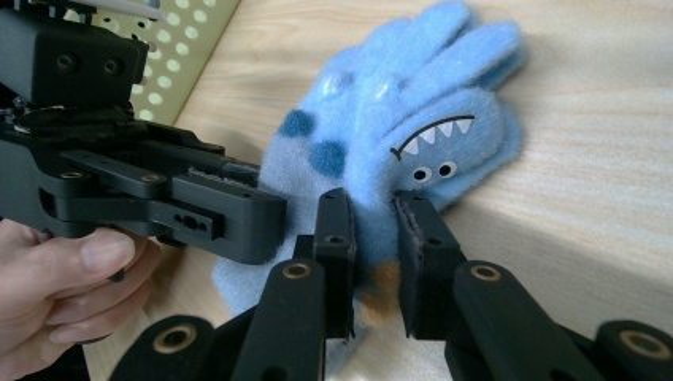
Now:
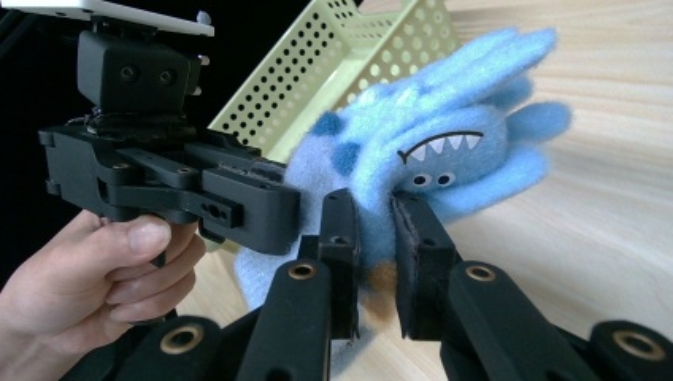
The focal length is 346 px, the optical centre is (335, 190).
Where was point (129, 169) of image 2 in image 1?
moved
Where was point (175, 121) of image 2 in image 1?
moved
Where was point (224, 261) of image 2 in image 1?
hidden
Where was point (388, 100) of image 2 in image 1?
moved
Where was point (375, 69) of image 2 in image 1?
out of view
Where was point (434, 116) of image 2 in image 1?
moved
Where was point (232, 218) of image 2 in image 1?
moved
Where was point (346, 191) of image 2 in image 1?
moved
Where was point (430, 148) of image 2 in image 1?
moved
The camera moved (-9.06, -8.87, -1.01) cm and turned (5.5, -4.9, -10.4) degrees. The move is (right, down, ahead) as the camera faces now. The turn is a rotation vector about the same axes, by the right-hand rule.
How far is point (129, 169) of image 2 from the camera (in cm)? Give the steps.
Same point in image 1: it moved, so can't triangulate
Depth by eye ≈ 13.1 cm
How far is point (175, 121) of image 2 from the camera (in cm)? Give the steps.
Same point in image 1: it moved, so can't triangulate
Depth by eye ≈ 19.4 cm
